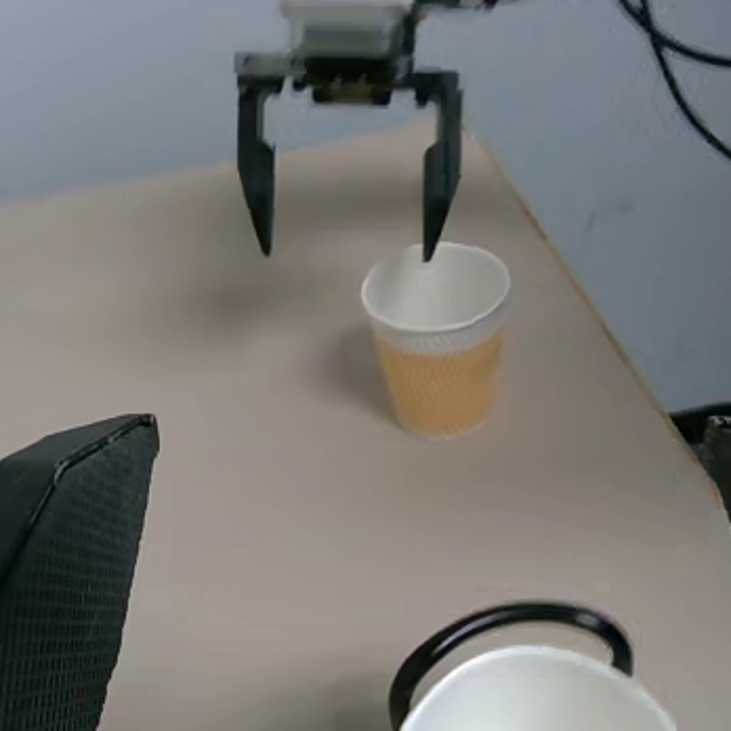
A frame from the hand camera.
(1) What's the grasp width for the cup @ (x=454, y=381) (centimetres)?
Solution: 6
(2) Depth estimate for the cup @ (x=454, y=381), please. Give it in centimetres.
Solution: 41
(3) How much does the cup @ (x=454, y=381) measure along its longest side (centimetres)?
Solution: 10
